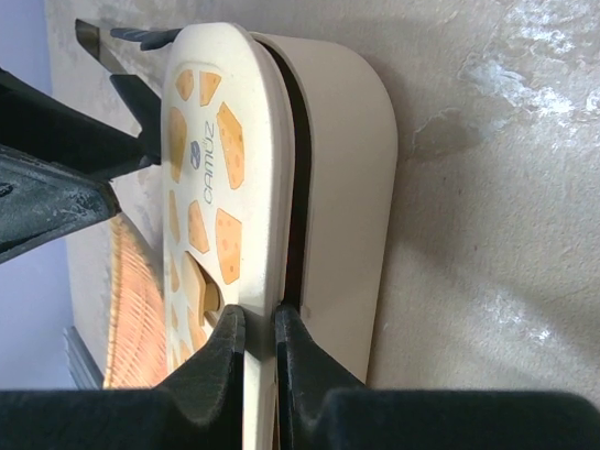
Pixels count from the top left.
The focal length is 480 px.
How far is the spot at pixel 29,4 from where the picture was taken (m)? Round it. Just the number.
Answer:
0.52
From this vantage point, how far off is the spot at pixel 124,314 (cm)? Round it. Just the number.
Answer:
39
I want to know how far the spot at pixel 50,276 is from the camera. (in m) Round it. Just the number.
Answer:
0.65
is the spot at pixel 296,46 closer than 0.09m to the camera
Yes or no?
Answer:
no
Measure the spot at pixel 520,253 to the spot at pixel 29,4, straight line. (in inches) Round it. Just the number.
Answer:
23
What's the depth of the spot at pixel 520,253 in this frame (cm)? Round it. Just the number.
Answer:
14
